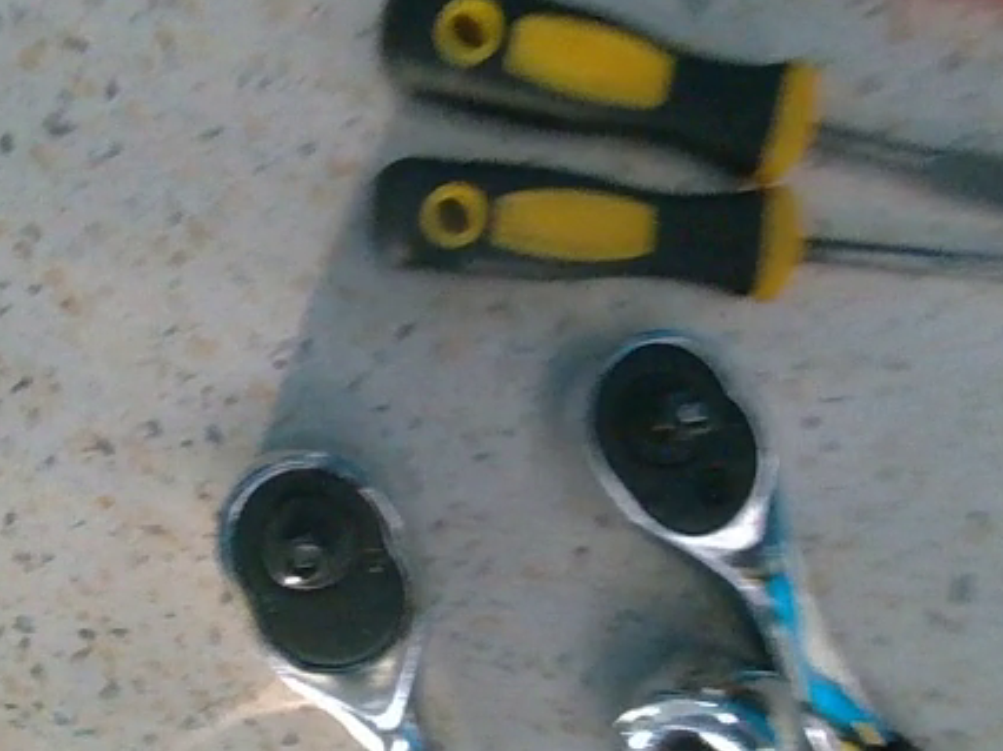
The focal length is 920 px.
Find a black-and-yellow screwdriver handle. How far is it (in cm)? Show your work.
Position in the image: (469, 41)
Edge pixels: (384, 19), (812, 131)
Apparent span = sqrt((812 - 384)^2 + (131 - 19)^2) = 442 px
Actual span ≈ 6.1 cm
Depth = focal length * actual span / apparent span = 920 * 6.1 / 442 = 12.7 cm
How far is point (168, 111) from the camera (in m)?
0.132
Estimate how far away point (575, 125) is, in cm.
12.8
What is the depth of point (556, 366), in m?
0.143
